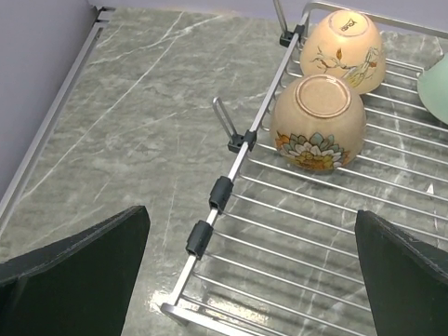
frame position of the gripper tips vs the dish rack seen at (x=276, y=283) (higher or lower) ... higher
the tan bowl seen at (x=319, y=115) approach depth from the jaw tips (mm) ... 201
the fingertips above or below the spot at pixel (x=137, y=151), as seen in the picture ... below
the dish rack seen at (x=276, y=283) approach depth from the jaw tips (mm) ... 78
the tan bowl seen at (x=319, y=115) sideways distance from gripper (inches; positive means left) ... -2
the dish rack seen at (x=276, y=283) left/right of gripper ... right
